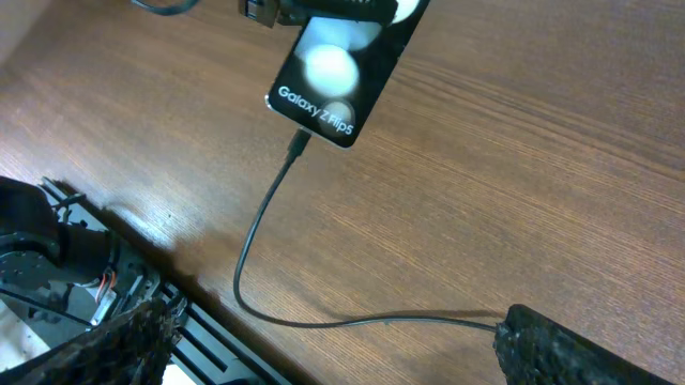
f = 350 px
<question>In 3D, how far are the fingertips from the phone at pixel [340, 62]? No need to be exact.</question>
<answer>20 cm</answer>
